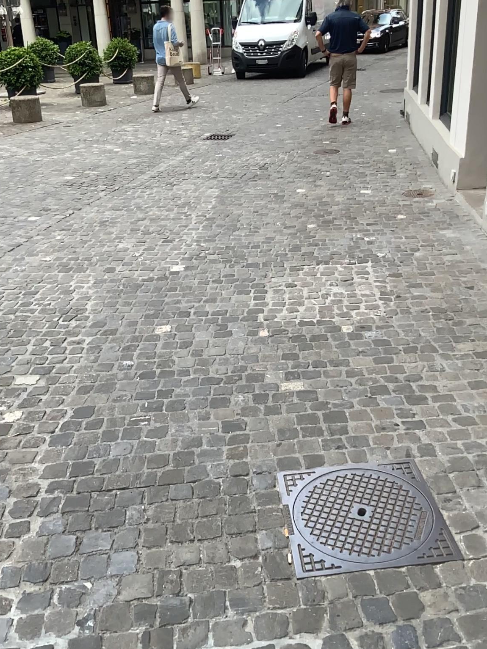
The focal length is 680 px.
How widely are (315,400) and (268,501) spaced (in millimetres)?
711

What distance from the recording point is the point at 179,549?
2199mm

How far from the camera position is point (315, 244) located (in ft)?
16.0

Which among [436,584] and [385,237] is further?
[385,237]

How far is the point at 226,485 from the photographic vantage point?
249 centimetres

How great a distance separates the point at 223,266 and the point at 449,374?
78.0 inches

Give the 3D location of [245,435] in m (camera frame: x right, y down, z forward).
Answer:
(0.01, 0.46, 2.79)

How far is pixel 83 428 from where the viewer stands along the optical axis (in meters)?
2.92

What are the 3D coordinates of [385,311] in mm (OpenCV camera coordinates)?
(799, -75, 3788)

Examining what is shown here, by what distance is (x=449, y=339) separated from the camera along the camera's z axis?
3407mm

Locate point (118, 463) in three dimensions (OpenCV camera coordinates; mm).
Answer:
(-490, 547, 2664)

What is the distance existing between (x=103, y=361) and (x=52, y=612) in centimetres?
165

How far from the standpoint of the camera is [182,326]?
381cm

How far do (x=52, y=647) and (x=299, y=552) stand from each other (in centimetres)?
78

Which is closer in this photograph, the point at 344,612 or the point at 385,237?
the point at 344,612

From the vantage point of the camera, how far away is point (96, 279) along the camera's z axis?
15.1 ft

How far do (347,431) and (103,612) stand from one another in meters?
1.21

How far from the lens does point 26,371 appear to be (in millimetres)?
3445

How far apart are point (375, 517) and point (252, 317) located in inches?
69.9

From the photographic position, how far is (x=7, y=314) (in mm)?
4133
